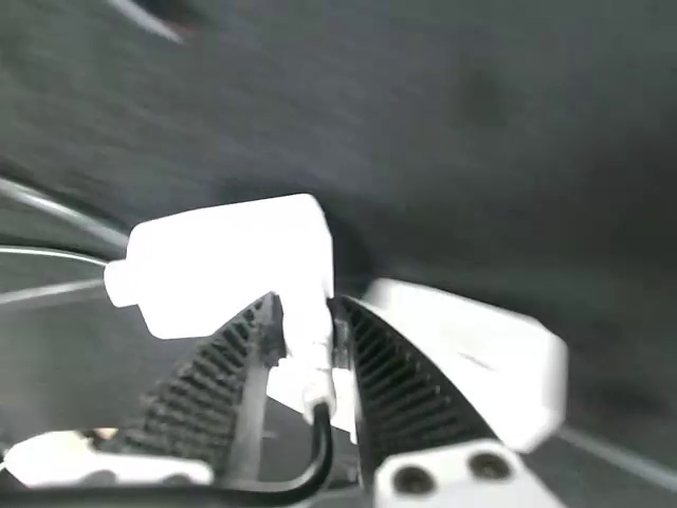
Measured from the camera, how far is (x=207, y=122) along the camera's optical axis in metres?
0.12

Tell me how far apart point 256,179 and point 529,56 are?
6.9cm

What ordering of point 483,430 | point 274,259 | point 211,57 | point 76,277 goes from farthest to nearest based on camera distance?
point 76,277 > point 274,259 > point 211,57 > point 483,430

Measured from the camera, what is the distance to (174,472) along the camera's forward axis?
0.07 meters

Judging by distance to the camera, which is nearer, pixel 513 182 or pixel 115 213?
pixel 513 182

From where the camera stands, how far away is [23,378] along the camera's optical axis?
0.735 ft

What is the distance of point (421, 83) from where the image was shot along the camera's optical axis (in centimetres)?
10.2

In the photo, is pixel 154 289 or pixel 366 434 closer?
pixel 366 434

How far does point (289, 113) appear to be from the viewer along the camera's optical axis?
4.40 inches

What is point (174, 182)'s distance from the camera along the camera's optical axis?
131 mm

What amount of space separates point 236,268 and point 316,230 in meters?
0.03

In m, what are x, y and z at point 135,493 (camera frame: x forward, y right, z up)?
(0.068, -0.028, -0.035)

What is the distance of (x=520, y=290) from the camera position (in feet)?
0.44

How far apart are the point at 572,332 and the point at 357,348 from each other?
7.1 cm

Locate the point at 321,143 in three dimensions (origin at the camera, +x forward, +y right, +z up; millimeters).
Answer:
(115, -3, 25)

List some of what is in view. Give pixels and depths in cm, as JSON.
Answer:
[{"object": "white plug", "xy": [221, 265], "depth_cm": 13.5}]

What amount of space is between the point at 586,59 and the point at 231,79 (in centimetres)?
7.4

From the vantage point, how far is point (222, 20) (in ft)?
0.33
